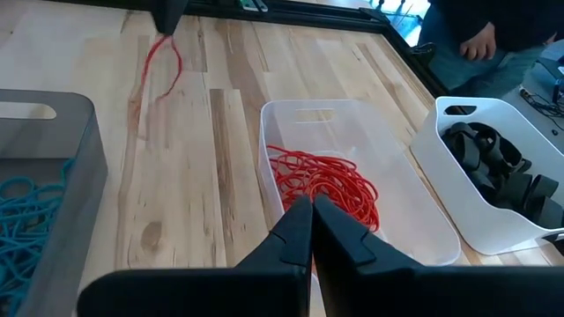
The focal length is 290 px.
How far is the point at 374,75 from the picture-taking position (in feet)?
1.771

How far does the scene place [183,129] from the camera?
14.01 inches

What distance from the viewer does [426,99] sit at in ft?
1.717

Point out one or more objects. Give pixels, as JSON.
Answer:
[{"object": "clear basket", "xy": [414, 207]}, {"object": "red rubber band", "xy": [180, 65]}]

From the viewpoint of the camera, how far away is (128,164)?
0.307m

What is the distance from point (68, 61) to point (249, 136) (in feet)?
0.898

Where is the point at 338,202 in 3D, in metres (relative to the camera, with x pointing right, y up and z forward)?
(0.053, -0.044, 0.298)

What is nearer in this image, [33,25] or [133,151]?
[133,151]

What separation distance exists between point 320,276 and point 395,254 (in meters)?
0.031

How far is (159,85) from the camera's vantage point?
39.7 cm

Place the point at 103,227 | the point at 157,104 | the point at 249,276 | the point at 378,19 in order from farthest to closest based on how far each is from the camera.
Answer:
the point at 378,19
the point at 157,104
the point at 103,227
the point at 249,276

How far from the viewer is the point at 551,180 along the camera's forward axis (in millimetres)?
329

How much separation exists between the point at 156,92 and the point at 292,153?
0.204 metres

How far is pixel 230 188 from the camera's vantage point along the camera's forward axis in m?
0.316

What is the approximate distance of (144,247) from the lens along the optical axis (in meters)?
0.256

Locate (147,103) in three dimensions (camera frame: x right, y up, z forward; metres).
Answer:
(-0.182, 0.073, 0.371)

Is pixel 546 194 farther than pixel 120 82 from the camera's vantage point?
No

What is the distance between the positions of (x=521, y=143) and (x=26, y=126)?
1.882 feet
